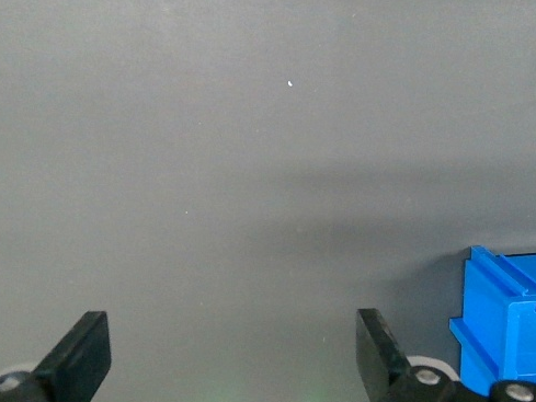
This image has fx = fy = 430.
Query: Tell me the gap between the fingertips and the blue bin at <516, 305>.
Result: about 43.9cm
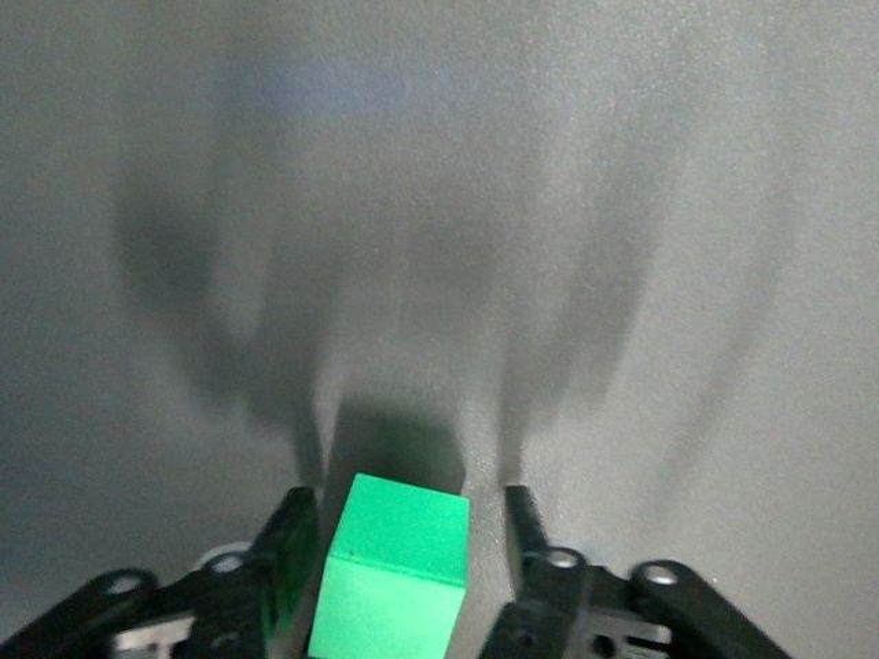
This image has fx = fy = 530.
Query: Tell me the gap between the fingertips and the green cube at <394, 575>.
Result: about 3.7cm
